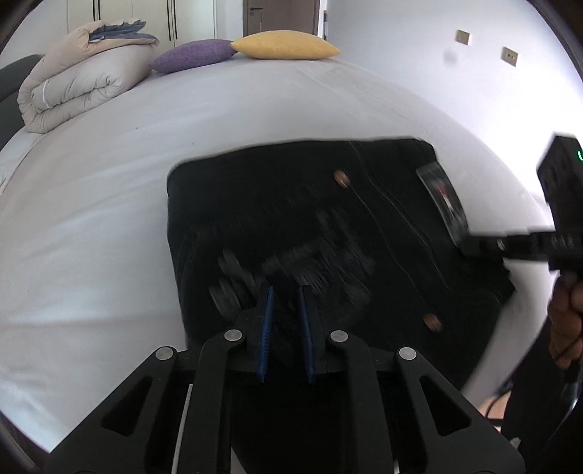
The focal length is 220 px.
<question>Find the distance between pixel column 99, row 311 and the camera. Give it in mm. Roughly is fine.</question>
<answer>Roughly 166 mm</answer>
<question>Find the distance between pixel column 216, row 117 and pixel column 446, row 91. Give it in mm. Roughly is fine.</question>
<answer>Roughly 1346 mm</answer>
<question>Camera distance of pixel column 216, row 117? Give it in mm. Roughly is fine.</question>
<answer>Roughly 399 mm</answer>
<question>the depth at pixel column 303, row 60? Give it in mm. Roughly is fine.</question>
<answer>Roughly 744 mm</answer>
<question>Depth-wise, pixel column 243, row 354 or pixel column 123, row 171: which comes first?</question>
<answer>Pixel column 243, row 354</answer>
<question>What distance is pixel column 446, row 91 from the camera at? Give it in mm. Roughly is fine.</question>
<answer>Roughly 847 mm</answer>
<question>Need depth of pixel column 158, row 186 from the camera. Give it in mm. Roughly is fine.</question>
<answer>Roughly 277 mm</answer>
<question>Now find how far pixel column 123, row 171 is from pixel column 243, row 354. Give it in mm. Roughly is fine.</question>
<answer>Roughly 379 mm</answer>
